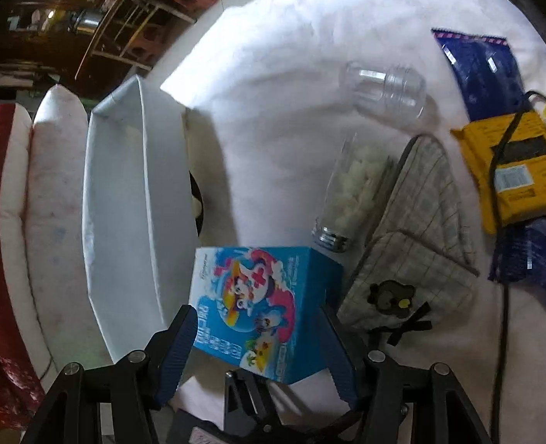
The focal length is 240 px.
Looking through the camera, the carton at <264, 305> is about 13.6 cm away.
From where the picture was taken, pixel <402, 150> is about 14.3 cm away.
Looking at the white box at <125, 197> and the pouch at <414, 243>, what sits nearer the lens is the pouch.
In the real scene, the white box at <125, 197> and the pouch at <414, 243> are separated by 30.7 cm, point to point.
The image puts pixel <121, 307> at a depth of 22.8 cm.
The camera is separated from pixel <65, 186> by 24.7 cm.
